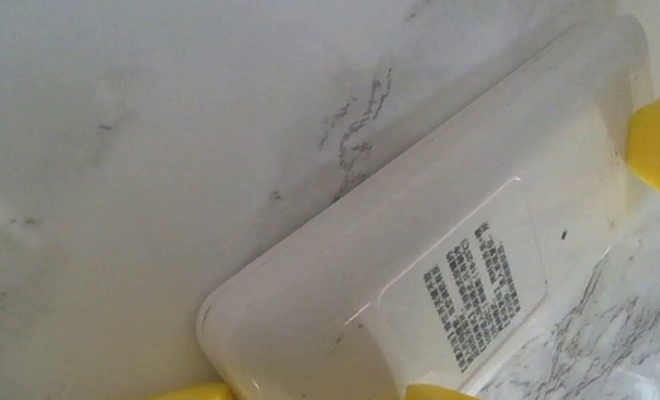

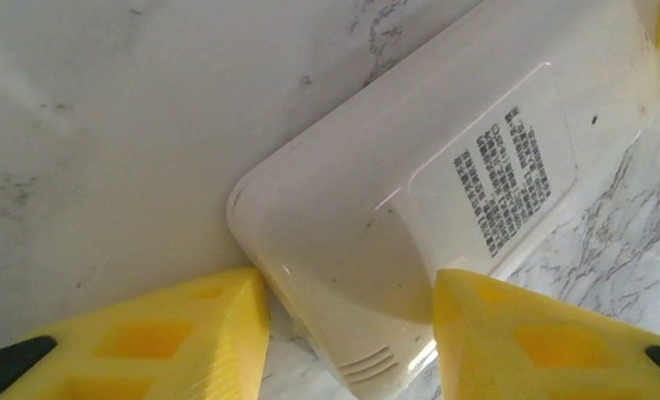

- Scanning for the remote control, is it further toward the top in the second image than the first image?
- yes
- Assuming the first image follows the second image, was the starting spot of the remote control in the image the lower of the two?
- no
